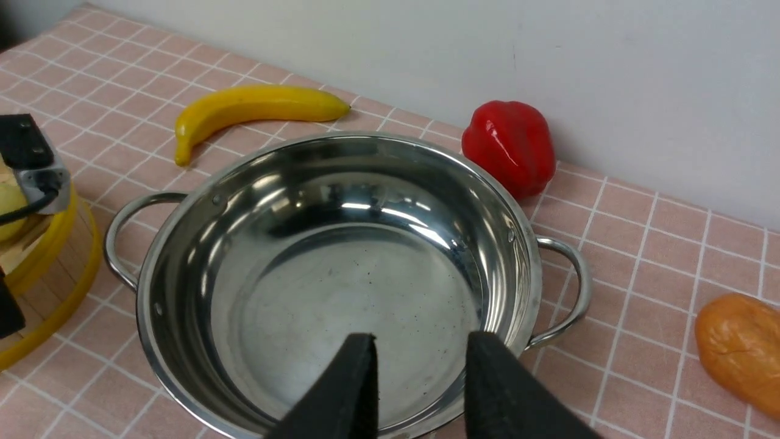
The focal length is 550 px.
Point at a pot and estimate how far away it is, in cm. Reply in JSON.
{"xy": [183, 263], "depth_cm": 41.8}
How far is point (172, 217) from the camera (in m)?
0.420
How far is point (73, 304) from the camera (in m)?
0.454
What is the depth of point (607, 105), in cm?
51.9
